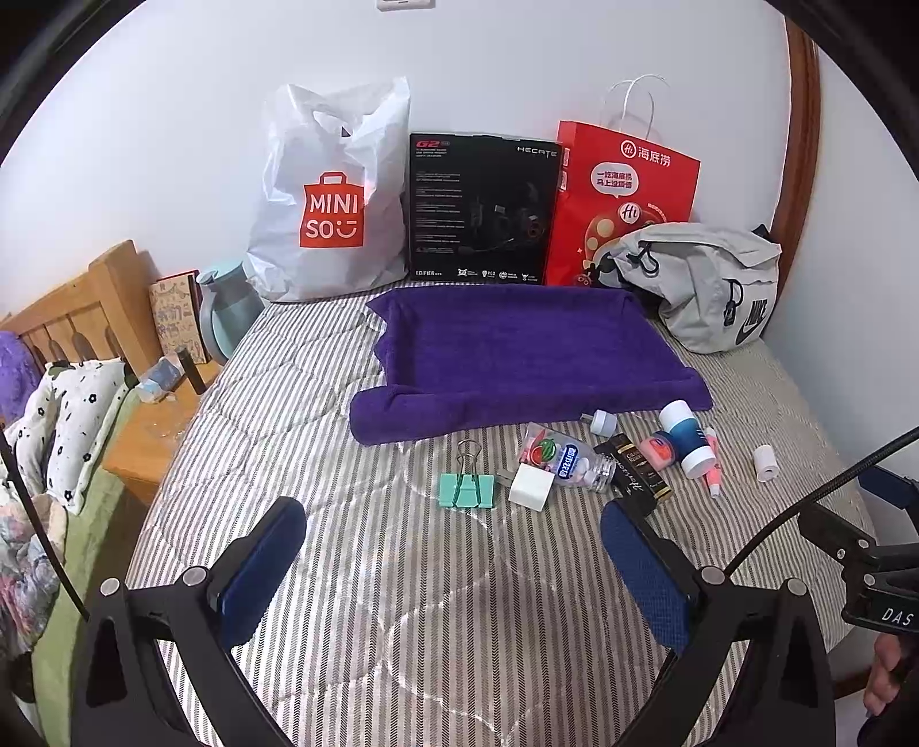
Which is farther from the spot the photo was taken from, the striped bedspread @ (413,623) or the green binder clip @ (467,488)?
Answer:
the green binder clip
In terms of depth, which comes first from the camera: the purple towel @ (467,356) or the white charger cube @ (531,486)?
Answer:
the white charger cube
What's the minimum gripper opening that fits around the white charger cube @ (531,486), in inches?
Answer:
1.1 in
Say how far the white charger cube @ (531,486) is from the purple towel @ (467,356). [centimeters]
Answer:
18.3 cm
